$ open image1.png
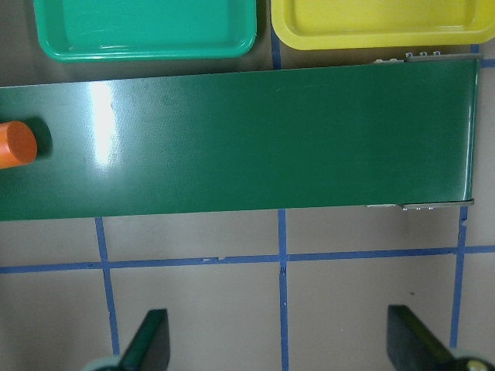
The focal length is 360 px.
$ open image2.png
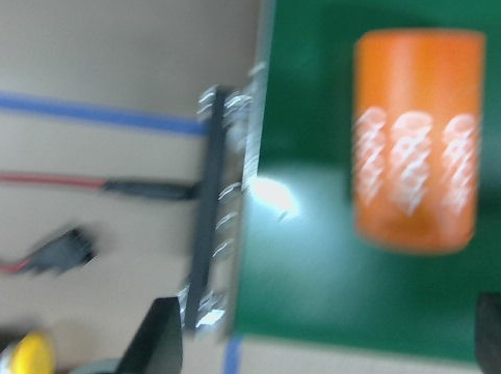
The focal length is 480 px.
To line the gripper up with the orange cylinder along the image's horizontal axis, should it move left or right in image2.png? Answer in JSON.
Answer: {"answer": "right"}
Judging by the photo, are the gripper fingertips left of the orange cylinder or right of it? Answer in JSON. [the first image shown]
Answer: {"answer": "right"}
